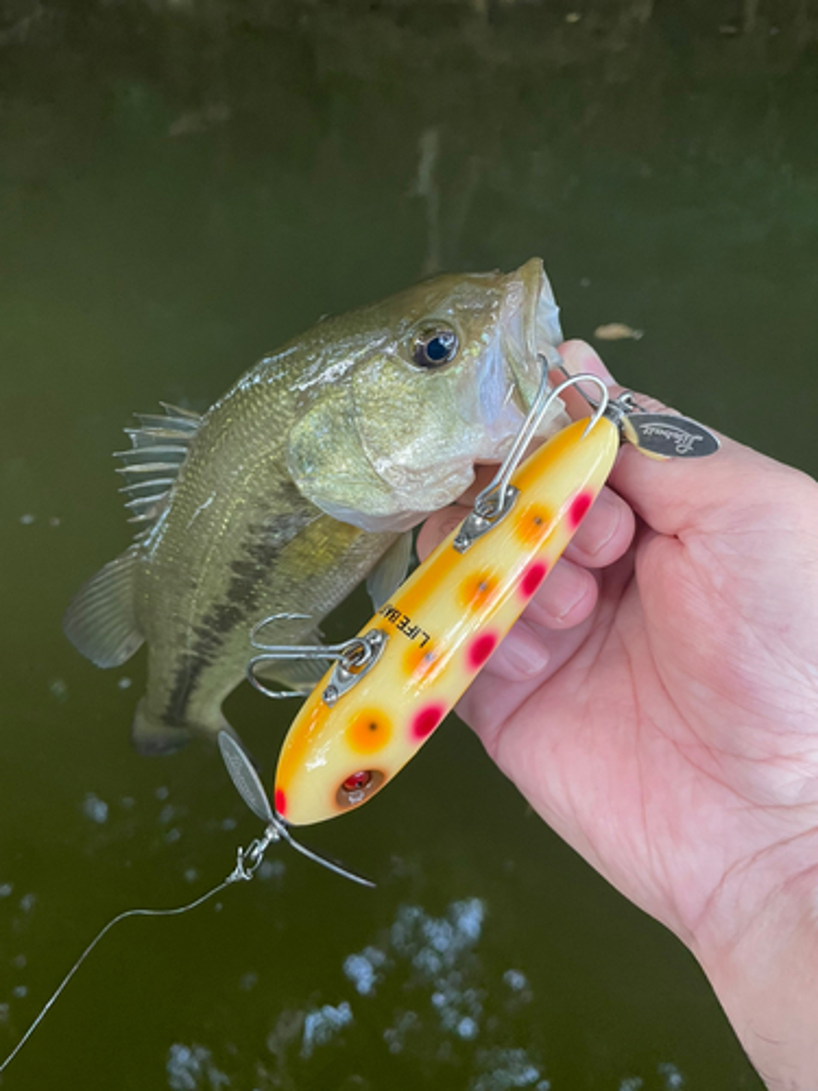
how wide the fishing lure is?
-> 23 millimetres
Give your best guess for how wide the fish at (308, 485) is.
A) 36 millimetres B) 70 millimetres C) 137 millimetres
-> B
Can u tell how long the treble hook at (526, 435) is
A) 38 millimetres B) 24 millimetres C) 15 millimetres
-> A
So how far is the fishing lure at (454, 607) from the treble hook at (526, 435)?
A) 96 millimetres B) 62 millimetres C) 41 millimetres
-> C
